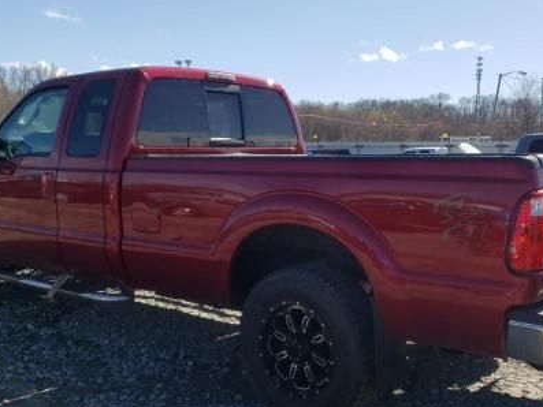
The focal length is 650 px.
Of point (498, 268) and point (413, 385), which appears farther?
point (413, 385)

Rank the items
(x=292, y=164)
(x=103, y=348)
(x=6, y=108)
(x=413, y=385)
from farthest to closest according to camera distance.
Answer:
(x=6, y=108), (x=103, y=348), (x=413, y=385), (x=292, y=164)

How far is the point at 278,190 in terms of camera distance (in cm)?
363

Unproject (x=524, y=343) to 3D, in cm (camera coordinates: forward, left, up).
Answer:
(282, -111, -62)

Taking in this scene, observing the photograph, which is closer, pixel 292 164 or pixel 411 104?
pixel 292 164

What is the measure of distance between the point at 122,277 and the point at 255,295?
4.22ft

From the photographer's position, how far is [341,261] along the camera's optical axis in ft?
12.7

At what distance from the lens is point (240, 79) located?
543 cm

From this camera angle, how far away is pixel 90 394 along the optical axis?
422cm

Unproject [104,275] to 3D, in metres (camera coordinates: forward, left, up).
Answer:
(4.77, 1.20, -0.52)

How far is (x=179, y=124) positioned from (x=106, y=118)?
529 millimetres

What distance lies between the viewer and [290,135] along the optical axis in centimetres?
589

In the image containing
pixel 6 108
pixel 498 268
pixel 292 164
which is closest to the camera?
pixel 498 268

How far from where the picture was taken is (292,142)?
5.87 metres

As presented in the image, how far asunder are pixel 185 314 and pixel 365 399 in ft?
9.23

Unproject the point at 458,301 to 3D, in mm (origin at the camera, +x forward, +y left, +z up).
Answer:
(3002, -873, -455)

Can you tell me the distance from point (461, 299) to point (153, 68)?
2.84 meters

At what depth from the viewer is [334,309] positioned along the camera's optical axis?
343cm

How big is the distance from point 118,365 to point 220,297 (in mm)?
1127

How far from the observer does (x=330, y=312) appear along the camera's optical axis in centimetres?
343

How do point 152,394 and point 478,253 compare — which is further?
point 152,394

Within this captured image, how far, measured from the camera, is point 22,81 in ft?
232

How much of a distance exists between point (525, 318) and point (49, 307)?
4726 millimetres
